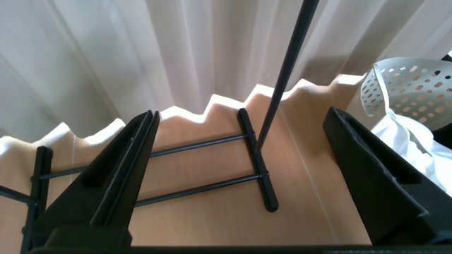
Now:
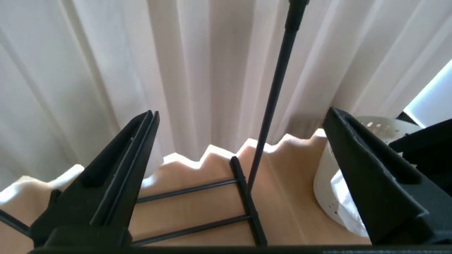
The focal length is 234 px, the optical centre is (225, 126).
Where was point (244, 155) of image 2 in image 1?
[253, 104]
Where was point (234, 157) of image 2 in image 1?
[242, 109]
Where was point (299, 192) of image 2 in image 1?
[316, 148]
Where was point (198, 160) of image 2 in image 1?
[202, 113]
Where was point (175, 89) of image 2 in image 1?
[164, 20]
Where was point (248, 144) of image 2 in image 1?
[258, 92]
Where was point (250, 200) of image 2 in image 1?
[260, 158]
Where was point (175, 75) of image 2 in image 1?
[161, 0]
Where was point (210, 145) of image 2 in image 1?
[213, 95]
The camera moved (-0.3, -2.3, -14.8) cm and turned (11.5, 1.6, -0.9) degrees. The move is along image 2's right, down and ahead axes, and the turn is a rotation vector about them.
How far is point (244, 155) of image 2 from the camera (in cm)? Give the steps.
Same point in image 1: (253, 104)
Lens distortion: small
Without the rotation = (253, 104) rotated by (-11.5, -1.6, 0.9) degrees = (246, 152)
Parallax in y = 152 - 155 = -3 px, too small to triangulate
Depth by eye ≈ 114.1 cm
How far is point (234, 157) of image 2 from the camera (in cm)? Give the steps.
Same point in image 1: (242, 109)
Lens distortion: small
Without the rotation = (242, 109) rotated by (-11.5, -1.6, 0.9) degrees = (235, 156)
Parallax in x = 235 - 234 = 1 px, too small to triangulate
Depth by eye ≈ 109.7 cm
